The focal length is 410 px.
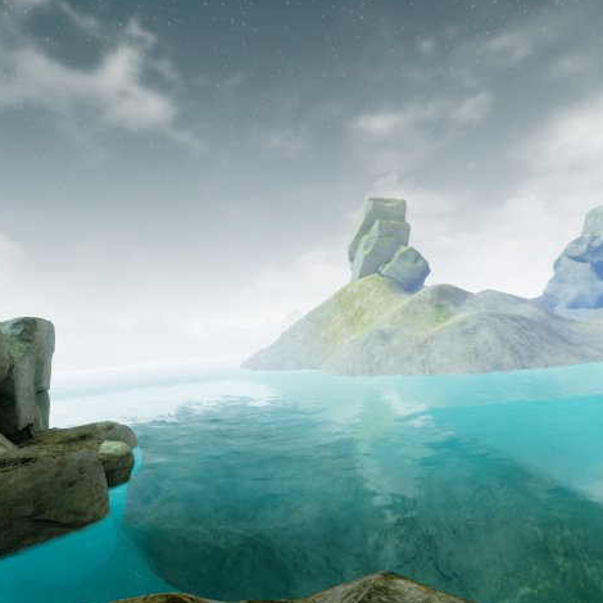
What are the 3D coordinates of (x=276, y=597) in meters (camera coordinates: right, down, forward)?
(-1.18, 12.94, 17.86)

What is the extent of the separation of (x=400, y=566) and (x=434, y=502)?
136 inches

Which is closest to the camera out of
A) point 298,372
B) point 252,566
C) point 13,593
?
point 13,593

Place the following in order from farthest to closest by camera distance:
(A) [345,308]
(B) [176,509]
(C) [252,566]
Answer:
(A) [345,308]
(B) [176,509]
(C) [252,566]

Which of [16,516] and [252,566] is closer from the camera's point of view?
[16,516]

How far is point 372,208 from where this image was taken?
6823 cm

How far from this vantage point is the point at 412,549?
2034cm

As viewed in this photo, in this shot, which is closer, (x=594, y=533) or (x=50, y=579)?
(x=50, y=579)

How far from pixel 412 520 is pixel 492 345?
16.6 m

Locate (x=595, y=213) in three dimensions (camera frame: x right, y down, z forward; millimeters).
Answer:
(44036, -13241, 67264)

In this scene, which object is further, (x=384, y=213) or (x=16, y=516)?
(x=384, y=213)

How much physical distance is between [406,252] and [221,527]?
164ft

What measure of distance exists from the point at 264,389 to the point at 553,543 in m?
35.4

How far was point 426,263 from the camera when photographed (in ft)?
203

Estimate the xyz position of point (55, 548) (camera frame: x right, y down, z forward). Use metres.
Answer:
(-4.75, 4.77, 7.44)

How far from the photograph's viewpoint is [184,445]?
42.9m

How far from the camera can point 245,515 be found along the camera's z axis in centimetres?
2593

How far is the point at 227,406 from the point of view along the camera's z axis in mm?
50269

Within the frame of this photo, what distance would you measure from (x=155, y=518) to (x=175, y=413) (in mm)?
31077

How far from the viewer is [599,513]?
20.2 meters

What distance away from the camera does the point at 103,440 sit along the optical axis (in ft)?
39.3

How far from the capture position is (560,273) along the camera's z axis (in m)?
62.6

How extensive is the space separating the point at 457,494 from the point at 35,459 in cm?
2009
